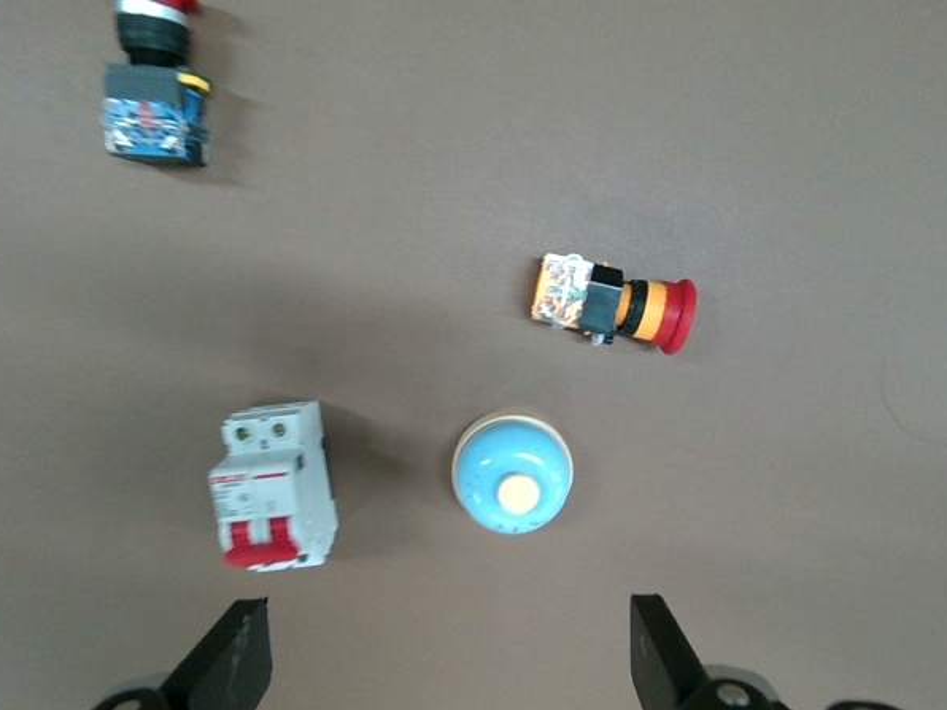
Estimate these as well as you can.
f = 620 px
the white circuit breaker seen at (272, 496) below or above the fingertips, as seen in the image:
above
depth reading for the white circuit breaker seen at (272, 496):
269 mm
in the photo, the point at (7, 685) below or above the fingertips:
below
